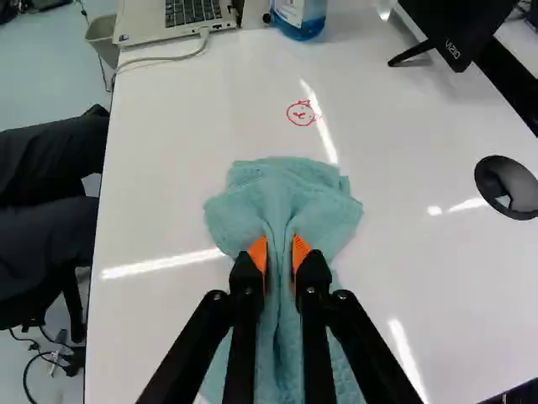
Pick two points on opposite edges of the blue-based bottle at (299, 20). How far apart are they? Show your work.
Real size ≈ 9.1 cm
Opposite edges: (273, 20), (324, 20)
Size in pixels = 324 - 273 = 51 px
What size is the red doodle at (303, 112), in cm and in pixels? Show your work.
Real size ≈ 3.9 cm
Opposite edges: (289, 120), (312, 108)
Size in pixels = √((312 - 289)² + (120 - 108)²) = 26 px
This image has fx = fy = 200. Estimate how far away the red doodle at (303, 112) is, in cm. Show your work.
Distance from the camera = focal length · real size / size in pixels = 200 · 3.9 / 26 = 30.0 cm
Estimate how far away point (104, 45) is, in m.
1.06
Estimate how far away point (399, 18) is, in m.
0.38
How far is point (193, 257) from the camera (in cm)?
21.7
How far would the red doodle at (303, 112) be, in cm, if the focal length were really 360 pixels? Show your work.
Distance from the camera = focal length · real size / size in pixels = 360 · 3.9 / 26 = 54.0 cm
